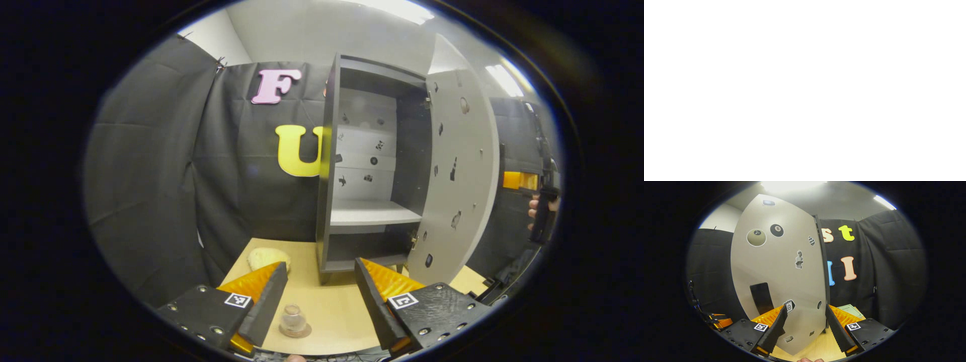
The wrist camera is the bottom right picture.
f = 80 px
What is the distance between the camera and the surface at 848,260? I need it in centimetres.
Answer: 84.3 cm from the camera.
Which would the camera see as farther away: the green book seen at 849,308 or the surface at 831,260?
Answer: Farther: the surface at 831,260
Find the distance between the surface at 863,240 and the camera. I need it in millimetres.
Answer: It's 778 mm away.
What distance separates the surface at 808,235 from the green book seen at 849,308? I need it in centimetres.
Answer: Estimated: 77.2 cm.
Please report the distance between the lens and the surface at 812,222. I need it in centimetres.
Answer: Around 33.0 cm.
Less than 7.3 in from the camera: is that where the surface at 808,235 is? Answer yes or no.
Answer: no
